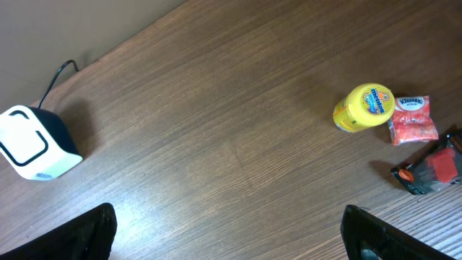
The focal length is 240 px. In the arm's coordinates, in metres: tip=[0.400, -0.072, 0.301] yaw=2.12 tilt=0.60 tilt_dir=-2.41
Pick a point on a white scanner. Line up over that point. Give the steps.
White scanner: at (37, 146)
Where the gripper would land: (252, 179)
Offset right in the image ~ -0.364 m
Offset up in the image ~ 0.051 m
Image right, in the arm's axes = (cos(yaw), sin(yaw)) = (cos(2.12), sin(2.12)) = (-0.522, 0.853)
Image up, in the arm's axes = (-sin(yaw), cos(yaw)) = (-0.853, -0.522)
Move = offset right * image right + offset up * image up = -0.364 * (-0.522, 0.853) + 0.051 * (-0.853, -0.522) = (0.147, -0.337) m
New position = tip + move = (0.400, -0.072) + (0.147, -0.337) = (0.547, -0.409) m
Distance to move = sqrt(0.147**2 + (-0.337)**2) = 0.368 m
Lined up before moving (within 0.02 m)? 0.368 >= 0.02, so no
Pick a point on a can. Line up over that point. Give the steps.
Can: at (364, 109)
Where the gripper would land: (252, 179)
Offset right in the image ~ 0.150 m
Offset up in the image ~ 0.094 m
Image right, in the arm's axes = (cos(yaw), sin(yaw)) = (cos(2.12), sin(2.12)) = (-0.522, 0.853)
Image up, in the arm's axes = (-sin(yaw), cos(yaw)) = (-0.853, -0.522)
Move = offset right * image right + offset up * image up = 0.150 * (-0.522, 0.853) + 0.094 * (-0.853, -0.522) = (-0.158, 0.079) m
New position = tip + move = (0.400, -0.072) + (-0.158, 0.079) = (0.242, 0.007) m
Distance to move = sqrt((-0.158)**2 + 0.079**2) = 0.177 m
Lined up before moving (within 0.02 m)? 0.177 >= 0.02, so no
